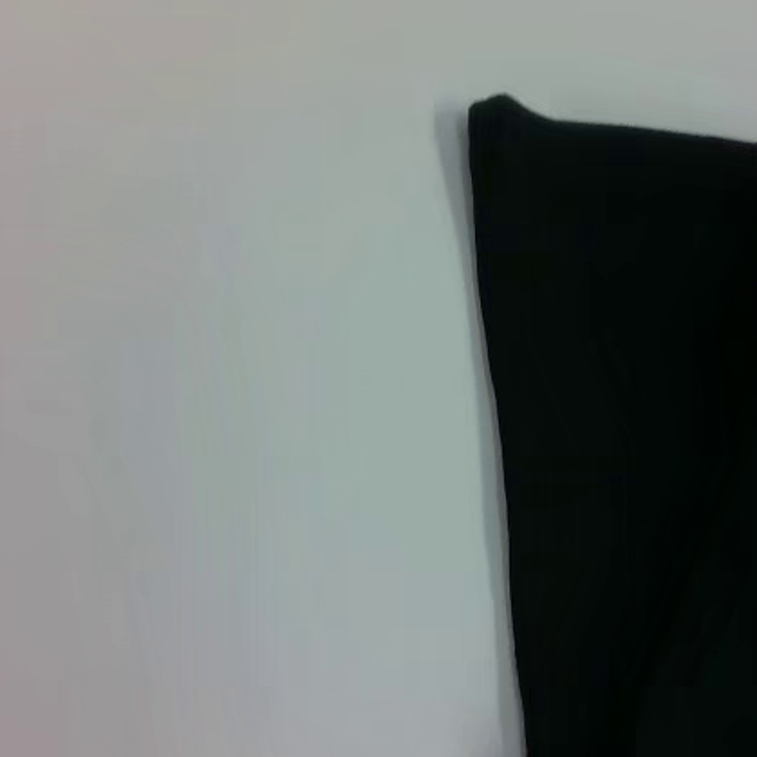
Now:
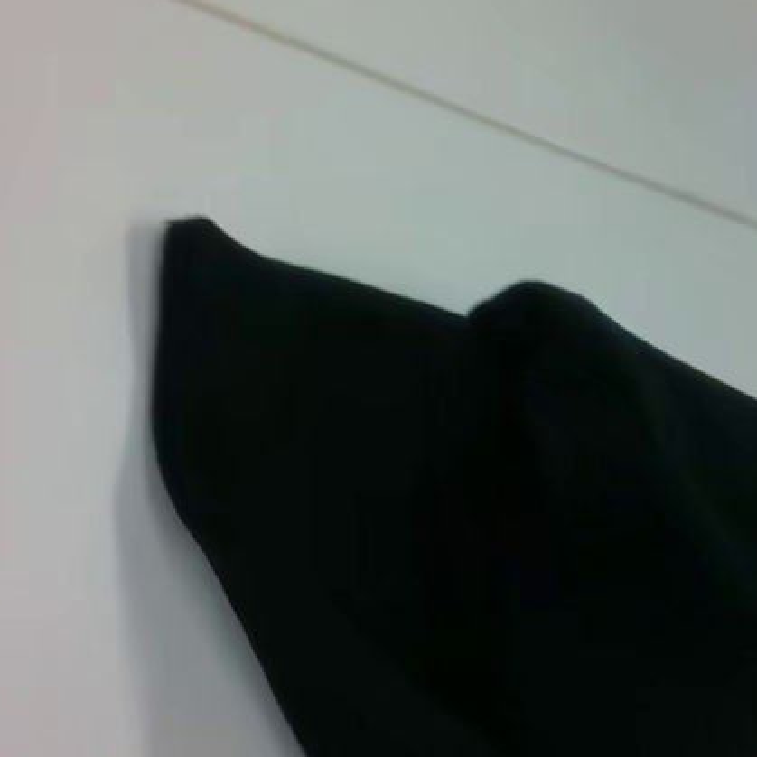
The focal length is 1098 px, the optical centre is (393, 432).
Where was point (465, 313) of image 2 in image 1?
out of view
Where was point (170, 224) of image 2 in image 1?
[475, 106]
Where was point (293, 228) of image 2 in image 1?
[579, 83]
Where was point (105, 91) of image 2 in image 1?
out of view
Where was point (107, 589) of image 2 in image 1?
[469, 438]
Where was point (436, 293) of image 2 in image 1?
[723, 122]
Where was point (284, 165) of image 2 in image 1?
[563, 20]
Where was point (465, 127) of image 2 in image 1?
out of view
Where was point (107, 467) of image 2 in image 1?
[452, 334]
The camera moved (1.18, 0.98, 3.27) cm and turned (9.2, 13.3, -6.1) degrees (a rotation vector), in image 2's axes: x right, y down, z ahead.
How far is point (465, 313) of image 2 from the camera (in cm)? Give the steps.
In image 1: out of view, so can't triangulate
Depth ≈ 30.5 cm
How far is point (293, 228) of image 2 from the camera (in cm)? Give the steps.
In image 1: (579, 83)
Lens distortion: small
With the camera's turn undone = (579, 83) rotated by (-9.2, -13.3, 6.1) degrees = (345, 280)
Shift in x = 345 − 293 = 52 px
Pixels from centre = 345 − 393 = -48 px
Depth = (focal length × move right − pixels from centre × move ahead) ÷ shift = (1098 × 1.18 − (-48) × 3.27) ÷ 52 = (1295.64 − (-156.96)) ÷ 52 = 1452.6 ÷ 52 = 27.9 cm
